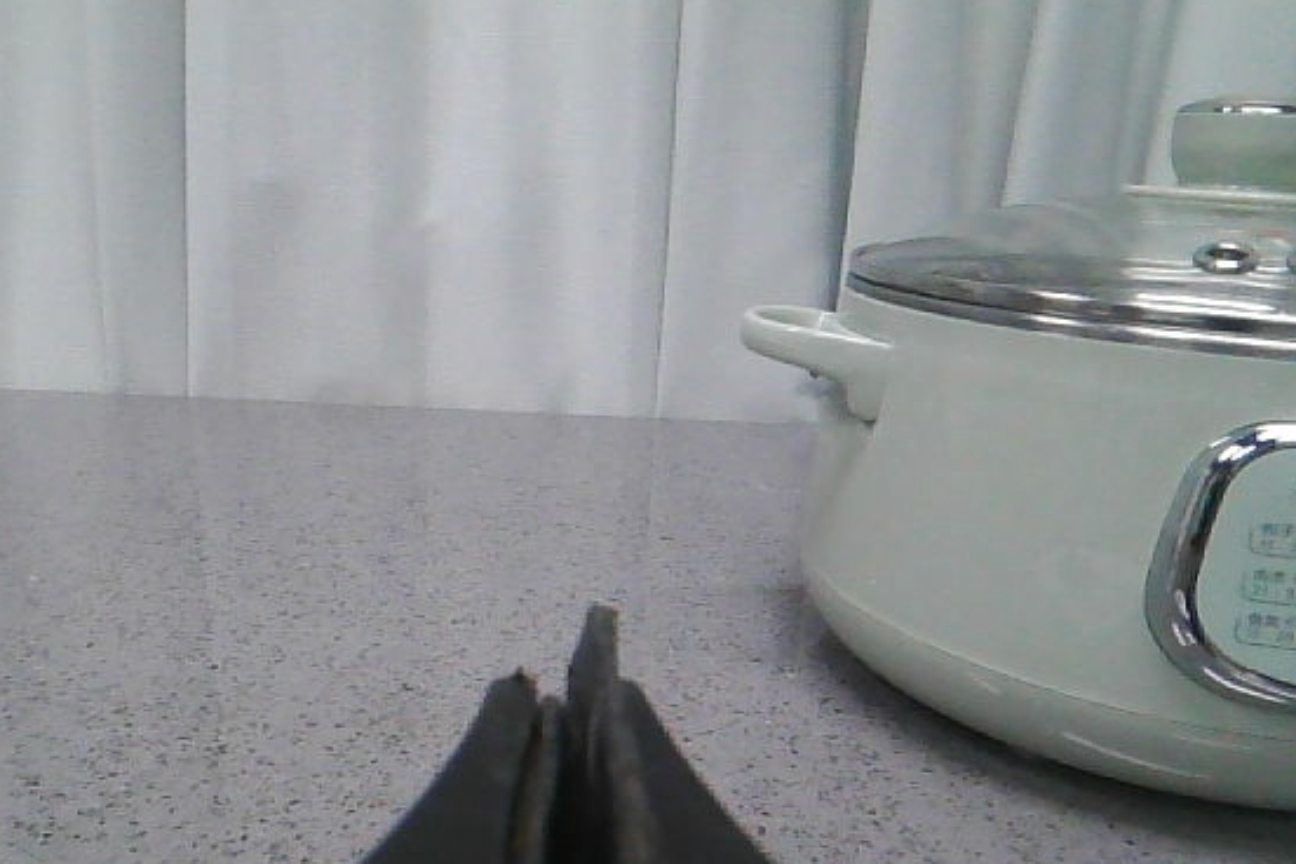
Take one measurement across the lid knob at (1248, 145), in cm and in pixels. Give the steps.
Physical span ≈ 2.7 cm
Edges: (1246, 190), (1251, 98)
Span in the image = √((1251 − 1246)² + (190 − 98)²) = 92 px
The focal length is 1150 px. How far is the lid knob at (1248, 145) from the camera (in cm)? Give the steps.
Distance from the camera = focal length × physical span / span in the image = 1150 × 2.7 / 92 = 33.8 cm
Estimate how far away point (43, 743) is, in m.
0.337
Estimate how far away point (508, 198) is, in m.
0.755
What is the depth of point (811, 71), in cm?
73.2
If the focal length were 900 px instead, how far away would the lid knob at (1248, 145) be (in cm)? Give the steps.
Distance from the camera = focal length × physical span / span in the image = 900 × 2.7 / 92 = 26.4 cm
